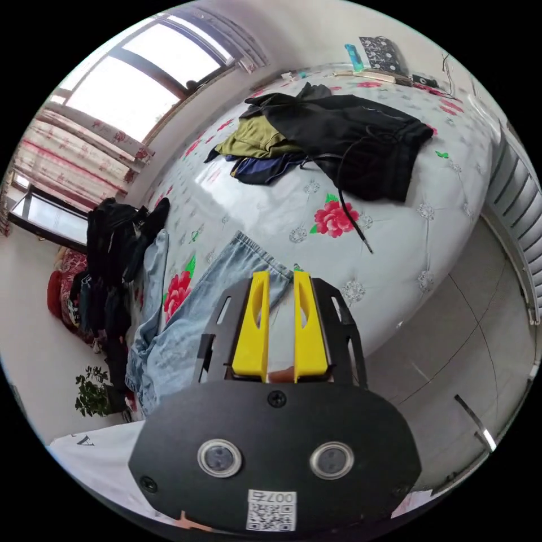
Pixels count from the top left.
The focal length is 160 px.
Between the spot at (289, 318) and the spot at (376, 282), the one that comes first in depth is the spot at (376, 282).
Between the spot at (273, 340) and the spot at (243, 395), the one that comes first in depth is the spot at (243, 395).
Between the spot at (387, 187) and the spot at (241, 195), the one that comes first in depth is the spot at (387, 187).
From the viewpoint of this photo, the spot at (371, 214) is 9.2 in away.
